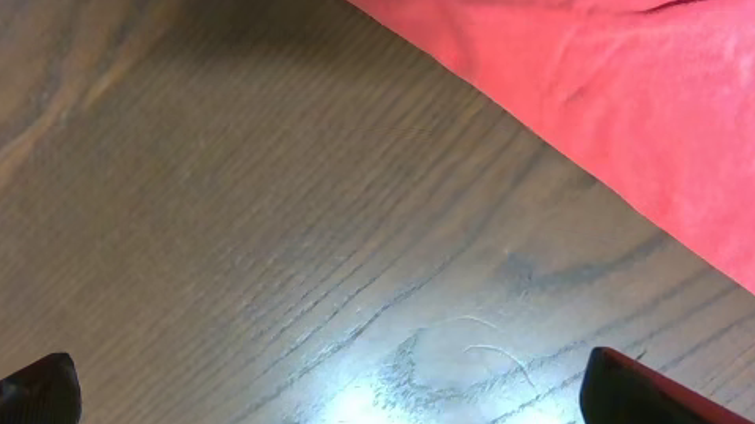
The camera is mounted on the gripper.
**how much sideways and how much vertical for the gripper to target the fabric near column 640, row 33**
right 0.130 meters, up 0.049 meters

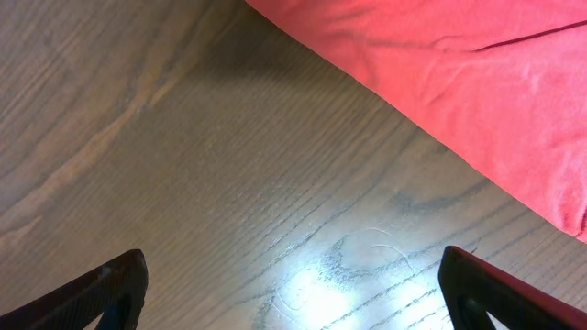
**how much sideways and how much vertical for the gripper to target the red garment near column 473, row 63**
right 0.130 meters, up 0.049 meters

